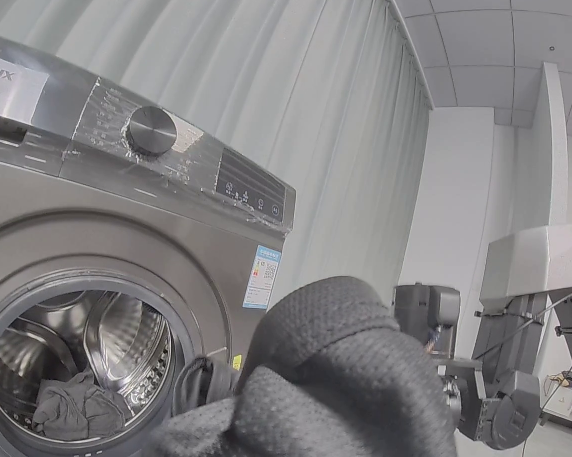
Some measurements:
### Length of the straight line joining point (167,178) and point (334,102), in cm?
approximately 122 centimeters

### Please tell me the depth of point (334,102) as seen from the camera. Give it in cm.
approximately 130 centimeters

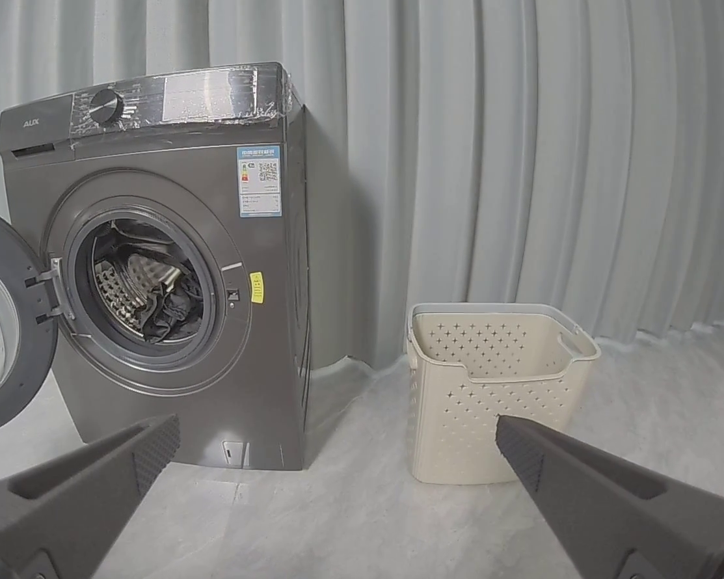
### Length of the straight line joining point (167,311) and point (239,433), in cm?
approximately 31 centimeters

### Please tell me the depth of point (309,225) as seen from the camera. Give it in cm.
approximately 92 centimeters

